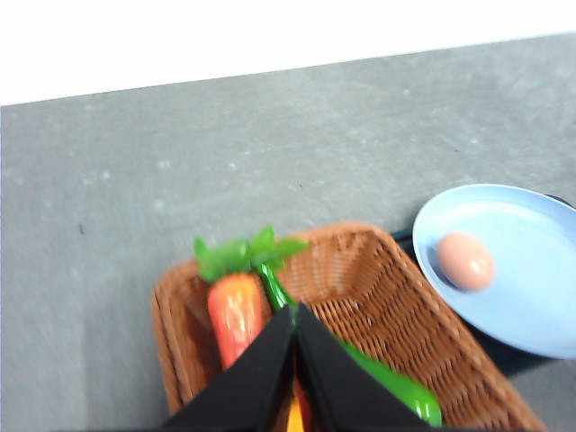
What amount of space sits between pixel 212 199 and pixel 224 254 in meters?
0.16

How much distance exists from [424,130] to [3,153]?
0.56 meters

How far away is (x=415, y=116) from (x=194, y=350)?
1.603ft

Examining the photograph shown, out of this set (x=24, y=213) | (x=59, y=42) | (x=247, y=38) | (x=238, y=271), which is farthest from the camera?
(x=247, y=38)

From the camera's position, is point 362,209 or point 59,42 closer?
point 362,209

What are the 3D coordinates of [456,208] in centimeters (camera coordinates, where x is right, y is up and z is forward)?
(17.4, 0.8, 45.4)

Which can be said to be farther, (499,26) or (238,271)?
(499,26)

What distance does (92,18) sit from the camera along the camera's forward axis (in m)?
0.55

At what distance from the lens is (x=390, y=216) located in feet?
1.52

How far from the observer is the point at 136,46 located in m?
0.59

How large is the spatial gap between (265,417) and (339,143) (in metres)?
0.51

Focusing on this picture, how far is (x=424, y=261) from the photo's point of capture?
390 mm

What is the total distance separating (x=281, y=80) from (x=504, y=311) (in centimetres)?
49.2

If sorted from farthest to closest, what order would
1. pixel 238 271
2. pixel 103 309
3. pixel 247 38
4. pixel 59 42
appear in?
pixel 247 38 → pixel 59 42 → pixel 103 309 → pixel 238 271

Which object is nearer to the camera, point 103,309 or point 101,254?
point 103,309

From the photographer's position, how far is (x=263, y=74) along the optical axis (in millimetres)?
698

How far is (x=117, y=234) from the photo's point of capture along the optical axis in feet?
1.37

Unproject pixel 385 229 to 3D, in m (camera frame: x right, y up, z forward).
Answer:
(0.094, -0.016, 0.445)

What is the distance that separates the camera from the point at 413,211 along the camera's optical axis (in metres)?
0.47

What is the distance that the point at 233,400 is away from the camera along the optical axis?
0.07 metres

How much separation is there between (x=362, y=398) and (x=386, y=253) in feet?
0.89

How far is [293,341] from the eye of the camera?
0.10 m

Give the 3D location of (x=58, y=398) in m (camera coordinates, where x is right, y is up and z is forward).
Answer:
(-0.176, -0.134, 0.299)
